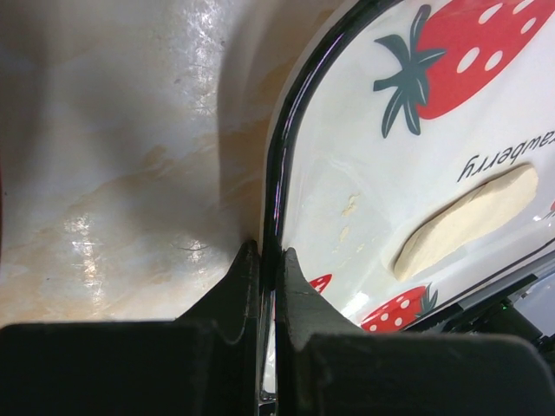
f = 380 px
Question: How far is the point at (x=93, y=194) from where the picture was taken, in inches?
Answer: 3.8 in

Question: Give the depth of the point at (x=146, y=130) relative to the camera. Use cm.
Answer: 9.1 cm

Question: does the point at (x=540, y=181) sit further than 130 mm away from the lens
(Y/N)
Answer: Y

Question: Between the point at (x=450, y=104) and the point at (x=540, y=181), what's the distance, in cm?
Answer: 18.7 cm

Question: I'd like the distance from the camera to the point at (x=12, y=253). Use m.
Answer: 0.095 m

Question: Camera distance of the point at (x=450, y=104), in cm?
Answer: 15.2 cm

